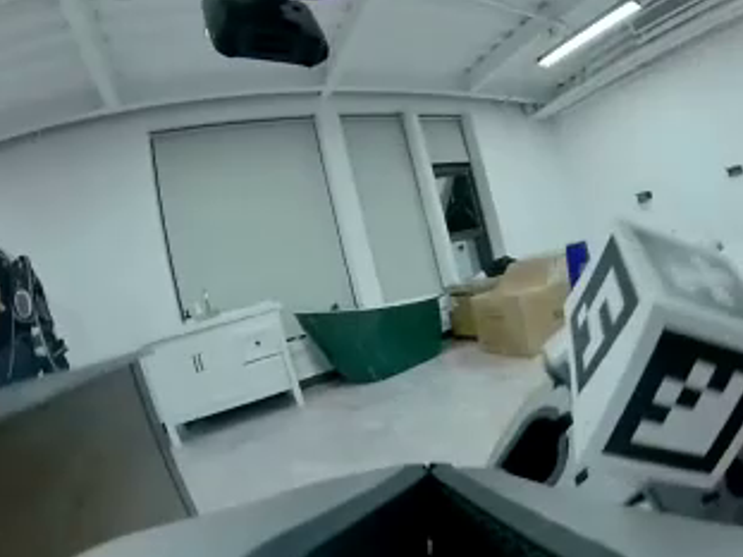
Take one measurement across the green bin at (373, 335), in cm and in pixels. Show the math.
Physical span ≈ 108.9 cm
Opposite edges: (320, 349), (443, 333)
Apparent span = √((443 - 320)² + (349 - 333)²) = 124 px
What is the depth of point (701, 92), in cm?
302.9
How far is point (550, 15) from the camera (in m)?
2.710
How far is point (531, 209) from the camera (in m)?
4.511
